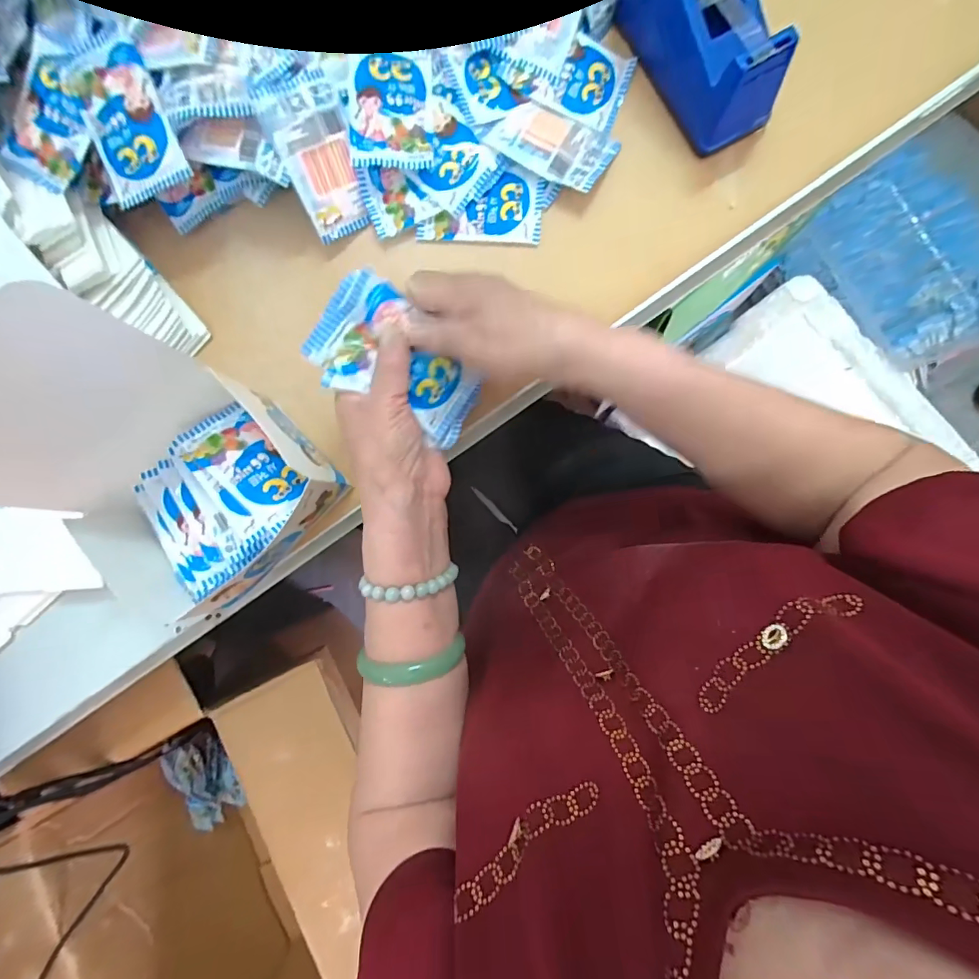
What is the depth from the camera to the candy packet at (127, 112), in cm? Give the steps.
Edge pixels: (92, 49), (158, 195)
Real size across the view ≈ 11.9 cm
Apparent size = √((158 − 92)² + (195 − 49)²) = 160 px
Focal length ≈ 460 px
Distance from the camera = focal length × real size / apparent size = 460 × 11.9 / 160 = 34.2 cm
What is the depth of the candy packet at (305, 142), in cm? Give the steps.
Edge pixels: (282, 81), (359, 231)
Real size across the view ≈ 13.4 cm
Apparent size = √((359 − 282)² + (231 − 81)²) = 169 px
Distance from the camera = focal length × real size / apparent size = 460 × 13.4 / 169 = 36.5 cm
